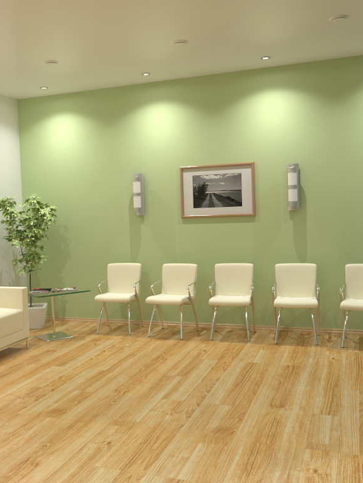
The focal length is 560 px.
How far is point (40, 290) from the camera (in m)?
7.175
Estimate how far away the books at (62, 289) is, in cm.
725.3
